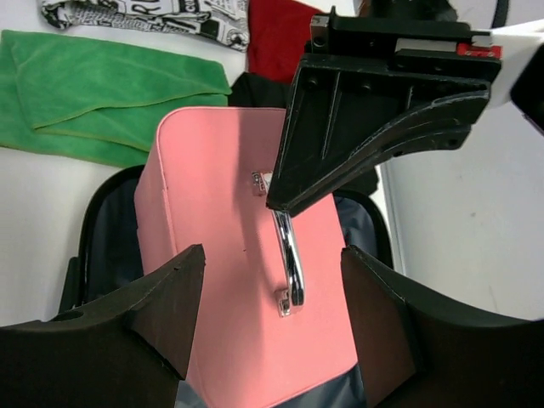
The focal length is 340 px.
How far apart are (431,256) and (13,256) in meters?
0.692

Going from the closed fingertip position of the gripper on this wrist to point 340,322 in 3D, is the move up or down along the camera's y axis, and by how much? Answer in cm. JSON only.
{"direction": "down", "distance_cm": 5.9}

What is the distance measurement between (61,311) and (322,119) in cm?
29.8

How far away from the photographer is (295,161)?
0.181 metres

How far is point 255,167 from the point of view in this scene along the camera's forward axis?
228 millimetres

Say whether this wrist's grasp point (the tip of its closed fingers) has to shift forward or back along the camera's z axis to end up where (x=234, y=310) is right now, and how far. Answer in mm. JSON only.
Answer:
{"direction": "forward", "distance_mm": 52}

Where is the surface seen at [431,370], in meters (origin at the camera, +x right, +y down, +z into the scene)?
(0.030, 0.032, 0.065)

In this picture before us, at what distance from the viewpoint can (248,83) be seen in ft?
1.843

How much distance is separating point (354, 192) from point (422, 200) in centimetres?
28.4

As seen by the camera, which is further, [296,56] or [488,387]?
[296,56]

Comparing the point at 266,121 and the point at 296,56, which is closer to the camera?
the point at 266,121

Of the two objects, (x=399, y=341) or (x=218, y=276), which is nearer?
(x=399, y=341)

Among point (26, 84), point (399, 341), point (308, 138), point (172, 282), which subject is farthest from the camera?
point (26, 84)

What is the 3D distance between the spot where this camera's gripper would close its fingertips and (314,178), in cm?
5.1

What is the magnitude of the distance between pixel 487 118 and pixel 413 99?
0.545 metres

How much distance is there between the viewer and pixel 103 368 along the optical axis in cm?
6.3

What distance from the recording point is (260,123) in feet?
0.779

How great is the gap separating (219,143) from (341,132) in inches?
3.27

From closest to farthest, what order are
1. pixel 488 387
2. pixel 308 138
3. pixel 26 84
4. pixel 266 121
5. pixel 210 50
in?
pixel 488 387
pixel 308 138
pixel 266 121
pixel 26 84
pixel 210 50

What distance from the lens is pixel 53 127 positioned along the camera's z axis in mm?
414

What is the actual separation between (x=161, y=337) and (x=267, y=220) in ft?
0.439

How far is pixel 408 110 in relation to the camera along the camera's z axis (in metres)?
0.170

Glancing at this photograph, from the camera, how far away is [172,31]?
53.1cm

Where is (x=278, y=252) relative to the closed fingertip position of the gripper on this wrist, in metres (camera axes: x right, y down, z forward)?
(0.003, 0.007, 0.072)

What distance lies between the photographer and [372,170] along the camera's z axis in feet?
2.251

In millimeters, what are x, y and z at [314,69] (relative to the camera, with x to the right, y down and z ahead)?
(20, -76, 181)

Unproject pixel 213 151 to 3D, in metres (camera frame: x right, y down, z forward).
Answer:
(-0.042, -0.037, 0.218)
